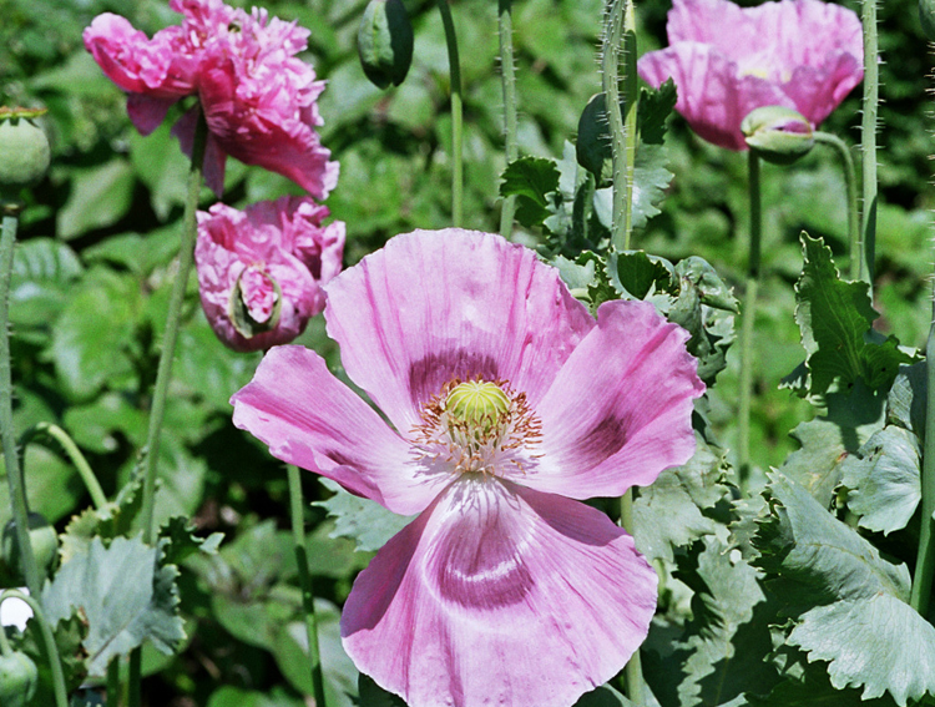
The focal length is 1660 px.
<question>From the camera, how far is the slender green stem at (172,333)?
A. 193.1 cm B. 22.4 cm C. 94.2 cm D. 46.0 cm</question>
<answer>D. 46.0 cm</answer>
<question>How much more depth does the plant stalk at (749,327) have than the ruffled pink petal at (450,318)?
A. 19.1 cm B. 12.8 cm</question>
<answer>B. 12.8 cm</answer>
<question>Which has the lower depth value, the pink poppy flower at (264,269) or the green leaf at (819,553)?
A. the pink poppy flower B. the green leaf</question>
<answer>B. the green leaf</answer>
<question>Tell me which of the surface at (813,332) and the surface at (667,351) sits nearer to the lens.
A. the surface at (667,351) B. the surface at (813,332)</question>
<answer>A. the surface at (667,351)</answer>
